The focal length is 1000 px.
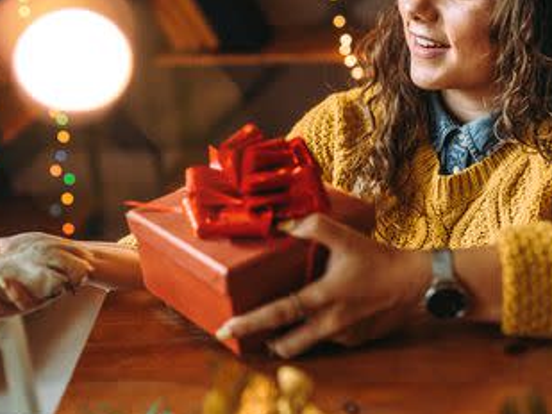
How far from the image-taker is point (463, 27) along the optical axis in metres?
1.36

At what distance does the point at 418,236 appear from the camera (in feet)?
4.67

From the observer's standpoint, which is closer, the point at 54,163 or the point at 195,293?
the point at 195,293

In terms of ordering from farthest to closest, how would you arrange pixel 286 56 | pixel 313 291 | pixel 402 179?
1. pixel 286 56
2. pixel 402 179
3. pixel 313 291

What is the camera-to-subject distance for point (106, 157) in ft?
13.3

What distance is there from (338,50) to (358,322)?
266 cm

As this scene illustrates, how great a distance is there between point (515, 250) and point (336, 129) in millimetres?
540

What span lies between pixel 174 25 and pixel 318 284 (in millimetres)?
2796

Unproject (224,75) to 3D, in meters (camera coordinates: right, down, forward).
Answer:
(-0.21, -0.54, 4.07)

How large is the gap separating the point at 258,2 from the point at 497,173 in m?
2.72

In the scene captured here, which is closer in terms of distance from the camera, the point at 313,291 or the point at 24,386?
the point at 313,291

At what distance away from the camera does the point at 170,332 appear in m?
1.10

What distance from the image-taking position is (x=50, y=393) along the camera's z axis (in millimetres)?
2732

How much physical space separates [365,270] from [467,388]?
15 cm

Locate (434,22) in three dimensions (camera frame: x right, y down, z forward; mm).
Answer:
(216, -253, 1381)

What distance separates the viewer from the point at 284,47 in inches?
145

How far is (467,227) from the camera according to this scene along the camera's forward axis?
4.58 feet

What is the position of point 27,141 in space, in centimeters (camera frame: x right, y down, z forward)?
(-99, -26, 391)

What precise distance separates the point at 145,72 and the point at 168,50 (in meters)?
0.22

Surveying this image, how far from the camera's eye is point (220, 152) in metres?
1.08

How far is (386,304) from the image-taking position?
41.5 inches

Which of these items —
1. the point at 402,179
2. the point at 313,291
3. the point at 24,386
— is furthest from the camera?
the point at 24,386

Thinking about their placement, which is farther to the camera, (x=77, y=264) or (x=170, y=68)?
(x=170, y=68)
